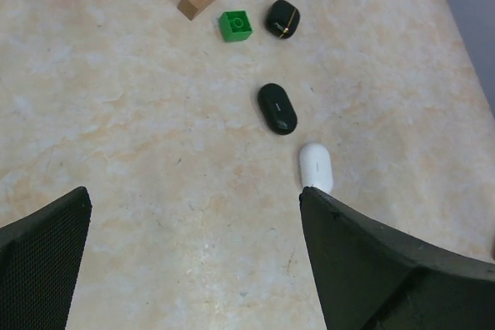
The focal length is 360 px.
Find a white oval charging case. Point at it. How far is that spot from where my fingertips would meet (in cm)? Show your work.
Where the fingertips would meet: at (195, 197), depth: about 14.9 cm
White oval charging case: at (316, 167), depth: about 42.9 cm
Forward = object depth - fingertip depth = 42.9 - 14.9 = 28.0 cm
Right of the fingertips: about 14.4 cm
Down from the fingertips: about 0.1 cm
Straight-line distance = sqrt(forward^2 + right^2 + down^2) = sqrt(28.0^2 + 14.4^2 + 0.1^2) = 31.5 cm
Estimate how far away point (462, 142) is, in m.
0.574
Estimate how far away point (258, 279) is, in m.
0.392
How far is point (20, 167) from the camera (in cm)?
34.0
